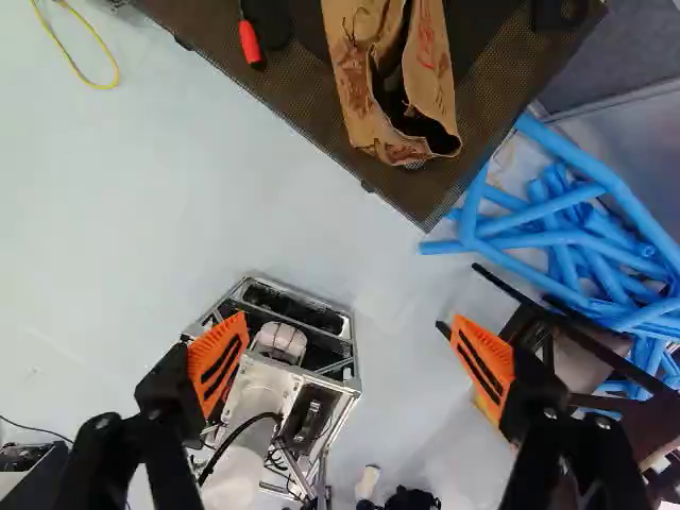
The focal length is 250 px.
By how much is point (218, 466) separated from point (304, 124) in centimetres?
71.5

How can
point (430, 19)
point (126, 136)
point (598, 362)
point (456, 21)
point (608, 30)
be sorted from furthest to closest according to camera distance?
point (126, 136) > point (598, 362) > point (608, 30) > point (456, 21) > point (430, 19)

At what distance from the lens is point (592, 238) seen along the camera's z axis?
1.02 meters

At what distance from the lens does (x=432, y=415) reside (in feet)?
5.00

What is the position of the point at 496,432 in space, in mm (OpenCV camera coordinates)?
(923, 1071, 1594)

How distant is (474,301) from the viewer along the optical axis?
1310mm

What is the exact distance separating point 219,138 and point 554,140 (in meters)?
1.29

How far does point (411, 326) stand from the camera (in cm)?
134.0

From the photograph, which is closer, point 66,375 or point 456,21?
point 456,21

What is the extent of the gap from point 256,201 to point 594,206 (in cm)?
148.4

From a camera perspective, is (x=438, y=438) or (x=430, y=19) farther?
(x=438, y=438)

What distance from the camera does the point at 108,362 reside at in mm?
1349

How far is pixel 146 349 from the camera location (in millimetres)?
1331

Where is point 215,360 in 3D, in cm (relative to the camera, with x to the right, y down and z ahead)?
(-7.3, 5.1, 13.5)

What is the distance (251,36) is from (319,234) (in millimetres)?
792

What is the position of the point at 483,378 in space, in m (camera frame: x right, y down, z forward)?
(0.072, 0.062, 0.138)

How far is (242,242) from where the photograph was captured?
117.6 cm

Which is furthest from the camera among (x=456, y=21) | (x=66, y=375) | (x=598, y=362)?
(x=66, y=375)

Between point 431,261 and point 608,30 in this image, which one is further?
point 431,261

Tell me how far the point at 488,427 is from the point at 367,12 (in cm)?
202.4

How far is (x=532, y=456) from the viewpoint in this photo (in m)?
0.09

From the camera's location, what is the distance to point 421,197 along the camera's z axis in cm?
52.3

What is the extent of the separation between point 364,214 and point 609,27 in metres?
0.86
